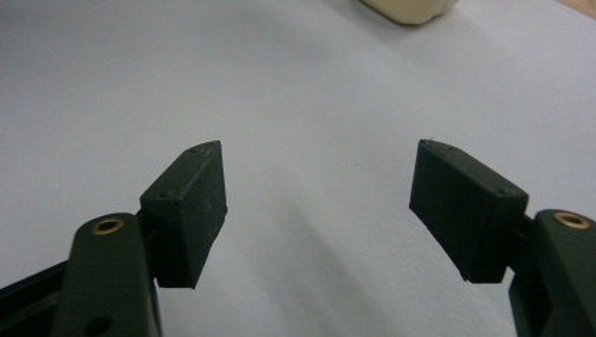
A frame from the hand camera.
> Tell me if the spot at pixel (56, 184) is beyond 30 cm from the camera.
no
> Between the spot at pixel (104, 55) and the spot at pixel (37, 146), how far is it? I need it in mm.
approximately 83 mm
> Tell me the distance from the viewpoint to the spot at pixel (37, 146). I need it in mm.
approximately 173 mm
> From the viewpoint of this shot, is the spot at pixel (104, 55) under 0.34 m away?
yes
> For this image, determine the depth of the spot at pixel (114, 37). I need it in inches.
approximately 9.0 in
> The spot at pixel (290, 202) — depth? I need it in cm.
approximately 16.5 cm
